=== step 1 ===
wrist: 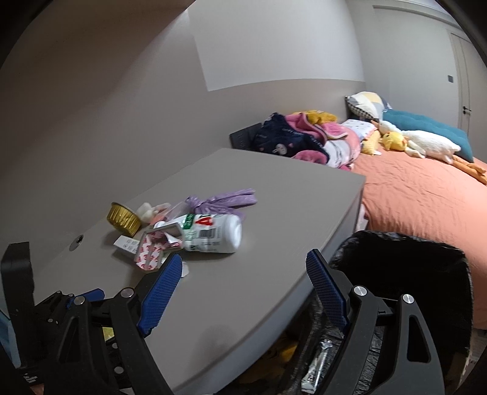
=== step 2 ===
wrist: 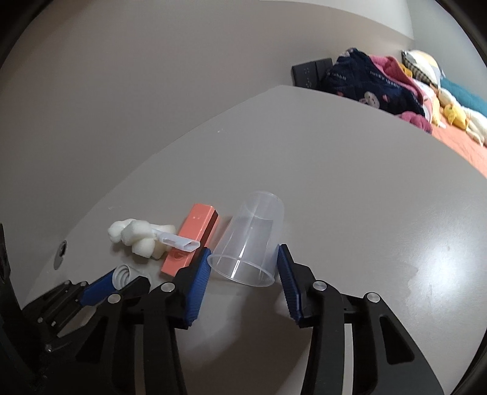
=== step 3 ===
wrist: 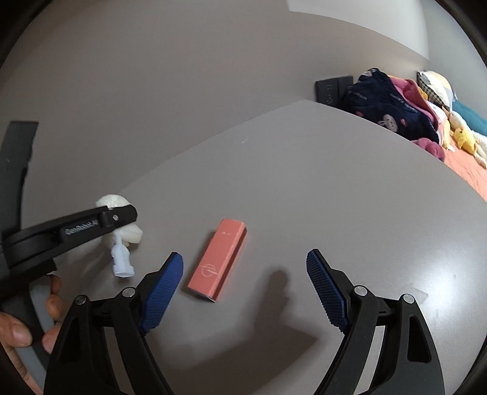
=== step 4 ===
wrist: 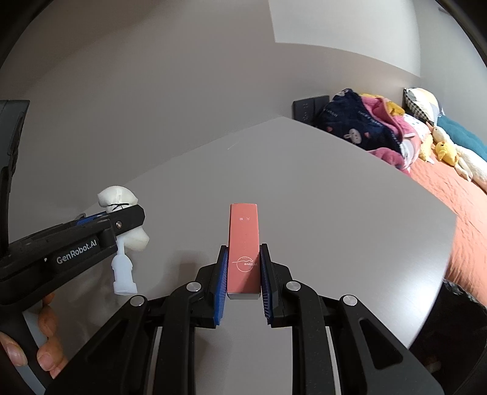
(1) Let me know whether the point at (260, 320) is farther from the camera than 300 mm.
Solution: no
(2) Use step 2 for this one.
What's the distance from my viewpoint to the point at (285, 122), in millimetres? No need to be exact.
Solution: about 242 mm
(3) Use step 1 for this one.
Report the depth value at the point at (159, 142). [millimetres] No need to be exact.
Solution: about 501 mm
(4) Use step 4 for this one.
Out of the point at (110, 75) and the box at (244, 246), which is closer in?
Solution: the box at (244, 246)
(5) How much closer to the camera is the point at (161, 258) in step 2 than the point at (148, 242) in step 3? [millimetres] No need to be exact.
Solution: 30 mm
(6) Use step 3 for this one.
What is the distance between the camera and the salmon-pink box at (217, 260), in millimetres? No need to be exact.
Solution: about 133 mm
